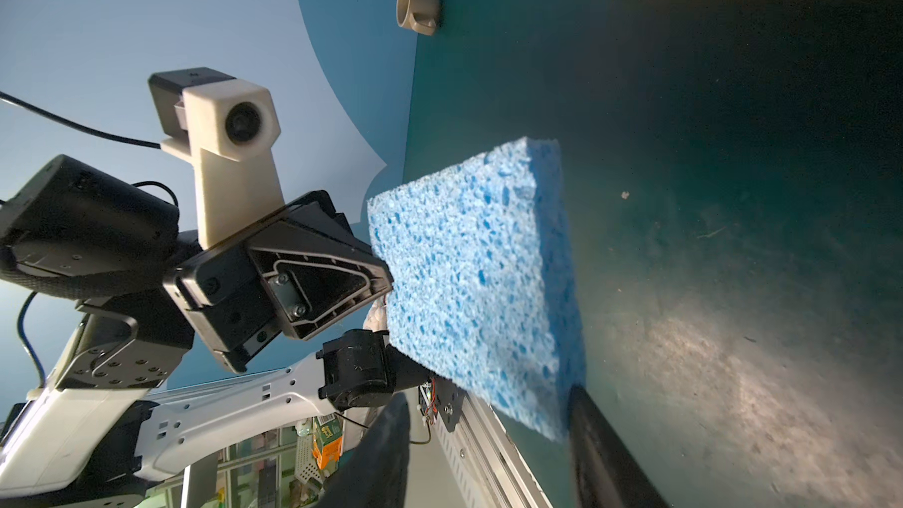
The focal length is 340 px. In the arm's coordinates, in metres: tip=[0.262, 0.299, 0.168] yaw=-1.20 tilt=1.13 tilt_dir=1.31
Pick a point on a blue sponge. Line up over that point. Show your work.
Blue sponge: pixel (466, 230)
Spot straight below the gripper: (524, 392)
Gap right in the picture ≈ -0.015 m
Gap up in the picture ≈ 0.048 m
Picture right, in the arm's axes = (cos(yaw), sin(yaw)) = (cos(-1.20), sin(-1.20)) = (0.362, -0.932)
Picture up, in the arm's axes = (-sin(yaw), cos(yaw)) = (0.932, 0.362)
Move = gap right · picture right + gap up · picture up = -0.015 · (0.362, -0.932) + 0.048 · (0.932, 0.362) = (0.039, 0.031) m
Target = tip + move = (0.262, 0.299) + (0.039, 0.031) = (0.301, 0.330) m
Distance to move = √(0.039² + 0.031²) = 0.050 m
Lined up to begin with (within 0.02 m)? 0.050 ≥ 0.02, so no
